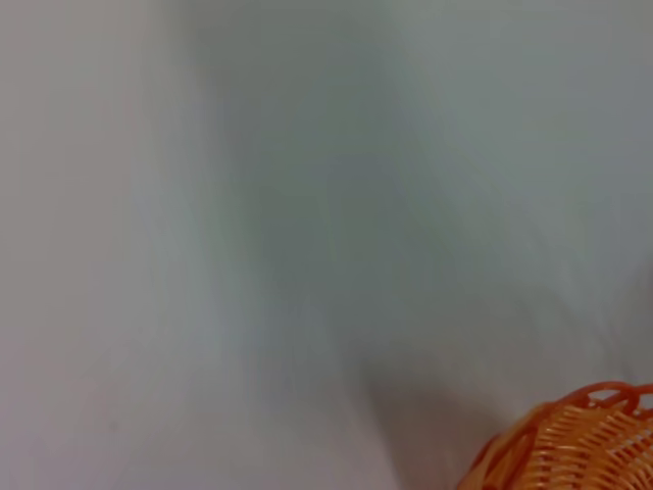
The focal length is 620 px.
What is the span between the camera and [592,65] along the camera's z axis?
36.1 centimetres

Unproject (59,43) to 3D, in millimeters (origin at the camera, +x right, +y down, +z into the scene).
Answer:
(-103, -81, 249)

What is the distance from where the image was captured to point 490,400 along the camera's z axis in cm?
27.6

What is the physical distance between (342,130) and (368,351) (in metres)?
0.098

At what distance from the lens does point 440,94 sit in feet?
1.003

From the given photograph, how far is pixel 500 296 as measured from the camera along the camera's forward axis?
0.962 feet

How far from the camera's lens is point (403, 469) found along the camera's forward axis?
253 mm

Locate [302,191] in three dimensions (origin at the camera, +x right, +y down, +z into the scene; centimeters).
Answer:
(-0.7, -2.4, 26.3)

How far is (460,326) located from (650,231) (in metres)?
0.148

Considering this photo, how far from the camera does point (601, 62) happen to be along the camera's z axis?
0.364m

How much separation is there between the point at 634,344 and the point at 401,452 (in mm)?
147

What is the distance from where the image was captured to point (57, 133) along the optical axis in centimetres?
23.7

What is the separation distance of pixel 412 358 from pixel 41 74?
0.620 feet

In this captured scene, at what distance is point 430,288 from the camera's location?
281 millimetres
